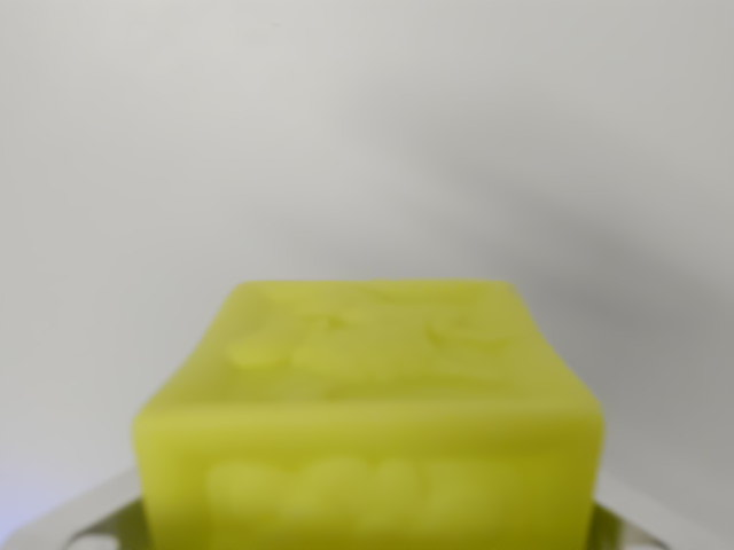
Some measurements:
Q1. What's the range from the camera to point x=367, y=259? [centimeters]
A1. 36.8

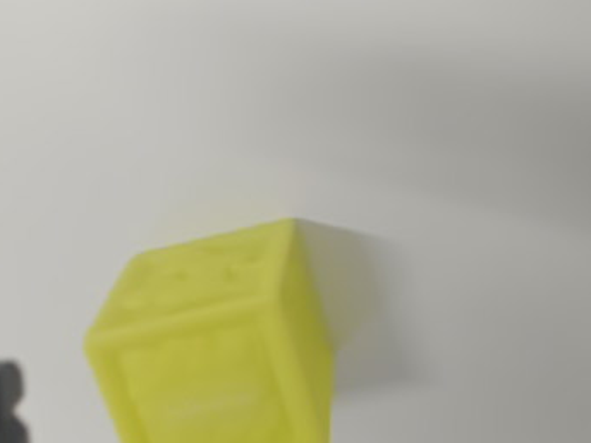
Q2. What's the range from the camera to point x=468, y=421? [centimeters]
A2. 30.5

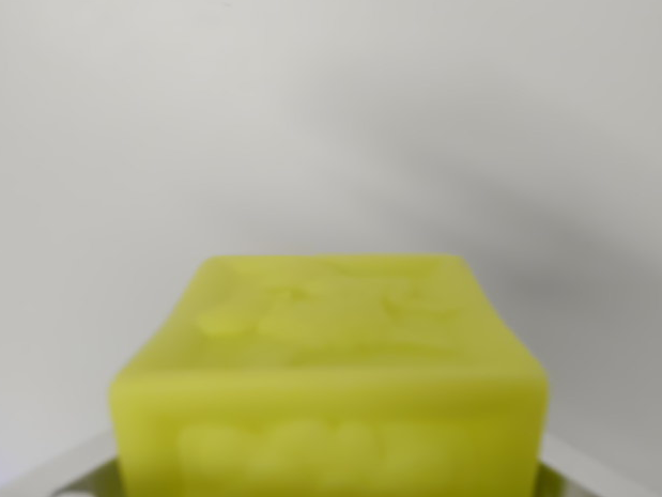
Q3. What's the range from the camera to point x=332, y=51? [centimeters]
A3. 29.4

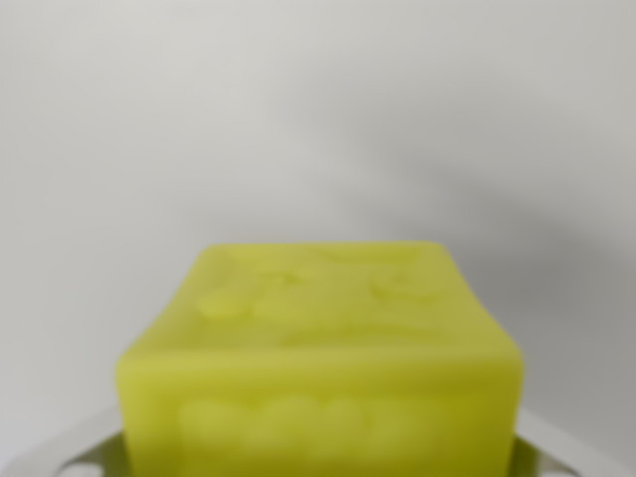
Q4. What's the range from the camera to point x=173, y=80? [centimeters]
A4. 25.3

